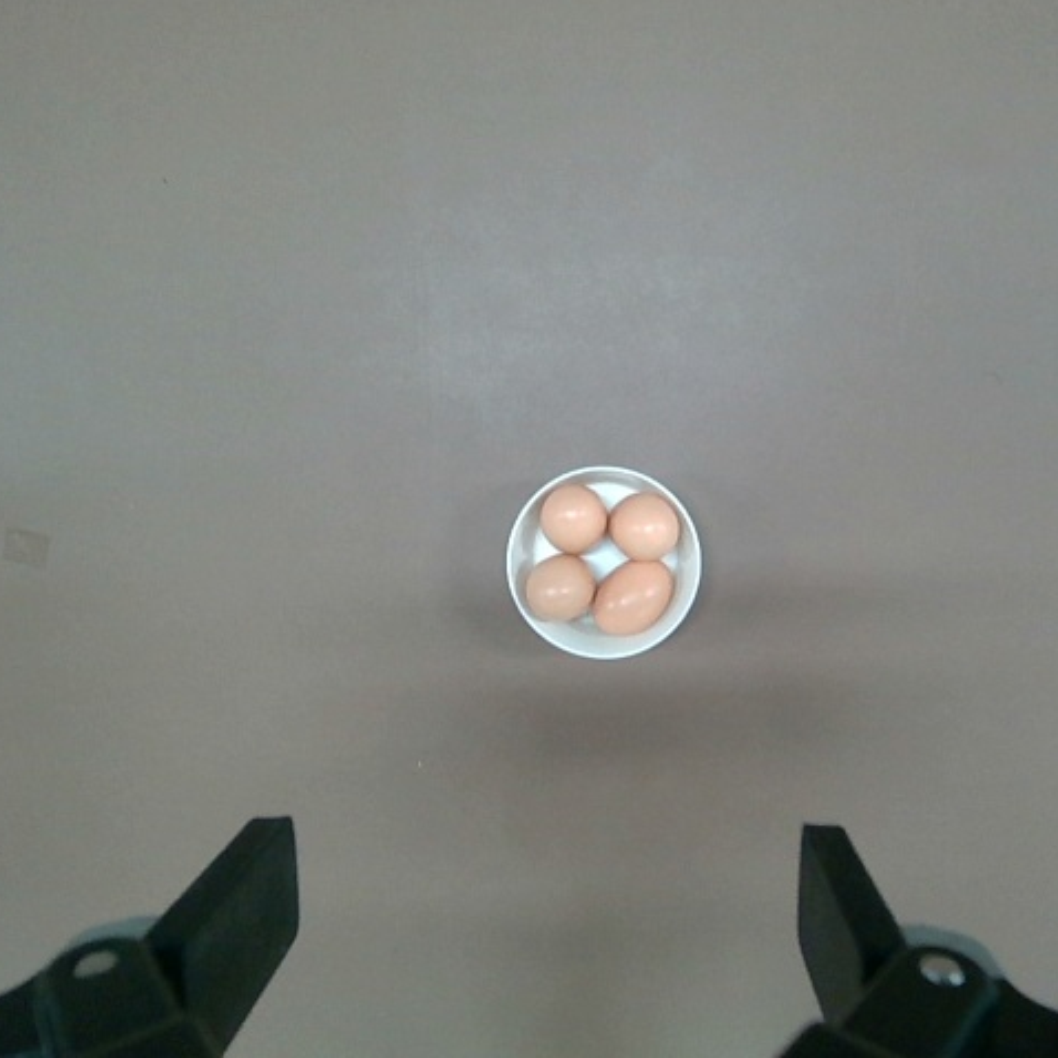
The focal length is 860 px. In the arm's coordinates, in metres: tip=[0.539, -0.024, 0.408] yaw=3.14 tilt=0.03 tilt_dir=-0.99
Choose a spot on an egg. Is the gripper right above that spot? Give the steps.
Egg: pixel (638, 592)
Going straight down, the gripper lands at: (599, 571)
Offset right in the picture ~ 0.024 m
Offset up in the picture ~ -0.010 m
Picture right, in the arm's axes = (cos(yaw), sin(yaw)) = (cos(3.14), sin(3.14)) = (-1.000, 0.002)
Picture up, in the arm's axes = (-sin(yaw), cos(yaw)) = (-0.002, -1.000)
Move = offset right * picture right + offset up * picture up = 0.024 * (-1.000, 0.002) + (-0.010) * (-0.002, -1.000) = (-0.024, 0.010) m
Target = tip + move = (0.539, -0.024) + (-0.024, 0.010) = (0.515, -0.014) m
Distance to move = sqrt((-0.024)**2 + 0.010**2) = 0.026 m
Lined up (within 0.02 m)? 0.026 >= 0.02, so no
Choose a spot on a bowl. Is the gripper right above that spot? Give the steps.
Bowl: pixel (614, 483)
Going straight down, the gripper lands at: (599, 571)
Offset right in the picture ~ 0.010 m
Offset up in the picture ~ 0.055 m
Picture right, in the arm's axes = (cos(yaw), sin(yaw)) = (cos(3.14), sin(3.14)) = (-1.000, 0.002)
Picture up, in the arm's axes = (-sin(yaw), cos(yaw)) = (-0.002, -1.000)
Move = offset right * picture right + offset up * picture up = 0.010 * (-1.000, 0.002) + 0.055 * (-0.002, -1.000) = (-0.010, -0.055) m
Target = tip + move = (0.539, -0.024) + (-0.010, -0.055) = (0.529, -0.079) m
Distance to move = sqrt((-0.010)**2 + (-0.055)**2) = 0.056 m
Lined up (within 0.02 m)? 0.056 >= 0.02, so no
